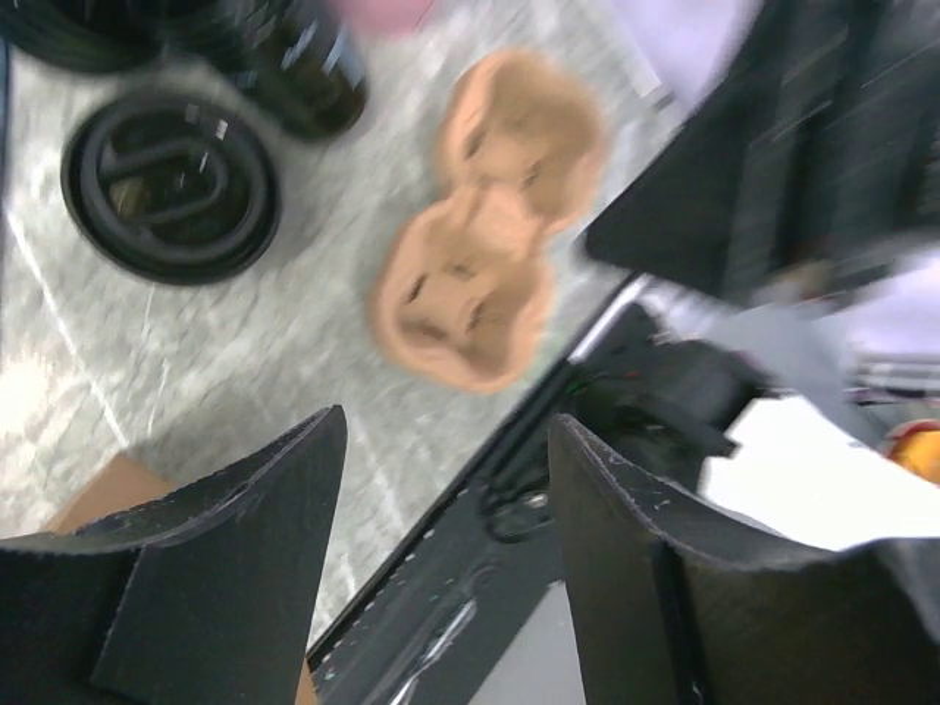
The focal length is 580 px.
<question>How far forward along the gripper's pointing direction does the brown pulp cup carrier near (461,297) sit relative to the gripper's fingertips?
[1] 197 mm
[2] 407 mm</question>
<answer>[1] 197 mm</answer>
